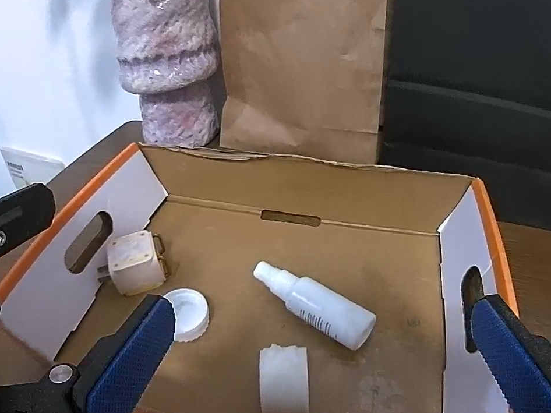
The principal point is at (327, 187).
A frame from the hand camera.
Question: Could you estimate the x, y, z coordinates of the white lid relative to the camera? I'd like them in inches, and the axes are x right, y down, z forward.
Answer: -3.9, 3.5, 9.2

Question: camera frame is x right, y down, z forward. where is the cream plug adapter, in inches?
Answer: -5.9, 2.2, 9.6

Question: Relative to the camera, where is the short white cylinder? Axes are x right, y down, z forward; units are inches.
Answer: -0.8, 4.0, 6.7

